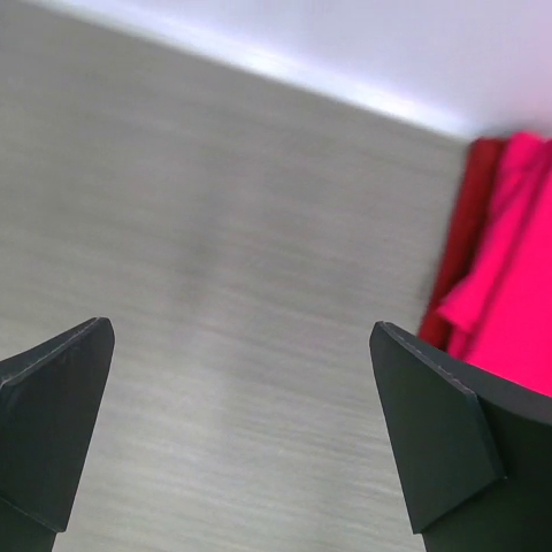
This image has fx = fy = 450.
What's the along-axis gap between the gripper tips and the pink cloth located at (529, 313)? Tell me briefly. 12.1 centimeters ahead.
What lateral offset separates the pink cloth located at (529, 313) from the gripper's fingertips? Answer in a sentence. That's 22.4 centimeters to the right.
